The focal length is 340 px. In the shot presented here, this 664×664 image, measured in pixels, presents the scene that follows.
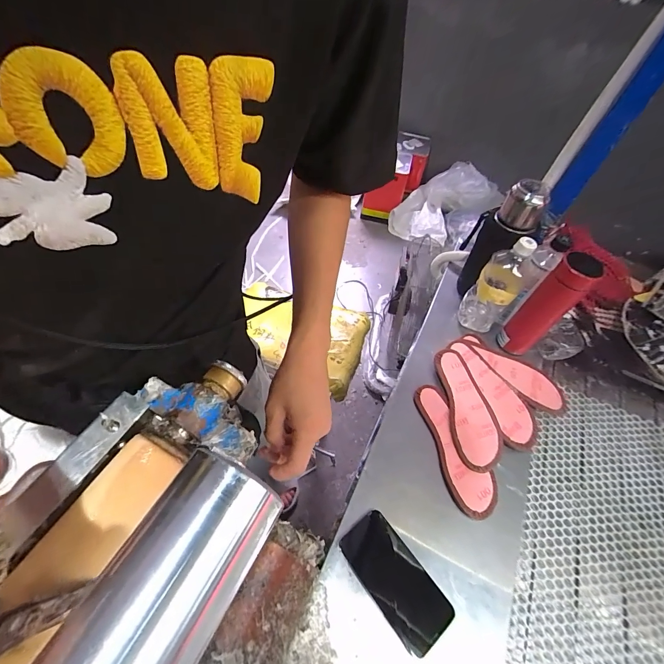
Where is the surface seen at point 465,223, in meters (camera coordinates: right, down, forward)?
(0.759, -0.616, 1.912)

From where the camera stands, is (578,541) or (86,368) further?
(578,541)

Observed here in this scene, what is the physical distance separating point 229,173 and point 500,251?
1.799 feet

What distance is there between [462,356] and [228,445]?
0.49 meters

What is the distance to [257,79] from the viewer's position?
184mm

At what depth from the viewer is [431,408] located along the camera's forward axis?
0.59 metres

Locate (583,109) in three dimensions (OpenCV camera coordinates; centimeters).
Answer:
(106.5, -93.9, 141.9)

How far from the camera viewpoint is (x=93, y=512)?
231 mm

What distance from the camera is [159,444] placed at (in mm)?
260

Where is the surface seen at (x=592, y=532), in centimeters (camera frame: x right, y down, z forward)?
(41.4, 31.7, 53.2)

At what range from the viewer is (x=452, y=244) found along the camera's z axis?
76.02 inches

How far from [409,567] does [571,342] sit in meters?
0.52

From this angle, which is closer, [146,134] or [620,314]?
[146,134]

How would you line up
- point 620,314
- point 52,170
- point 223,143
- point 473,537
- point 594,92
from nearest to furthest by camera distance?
1. point 52,170
2. point 223,143
3. point 473,537
4. point 620,314
5. point 594,92

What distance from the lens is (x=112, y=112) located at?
0.16 metres

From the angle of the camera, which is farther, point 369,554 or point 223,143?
point 369,554

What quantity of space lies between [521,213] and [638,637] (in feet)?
2.15

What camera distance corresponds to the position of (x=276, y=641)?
1.300 ft

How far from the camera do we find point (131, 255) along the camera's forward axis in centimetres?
25.0

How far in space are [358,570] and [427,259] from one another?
1.14 m

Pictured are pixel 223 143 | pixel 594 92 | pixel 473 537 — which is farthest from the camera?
pixel 594 92

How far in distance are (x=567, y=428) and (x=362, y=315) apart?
1.832ft

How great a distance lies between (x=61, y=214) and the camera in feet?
0.62
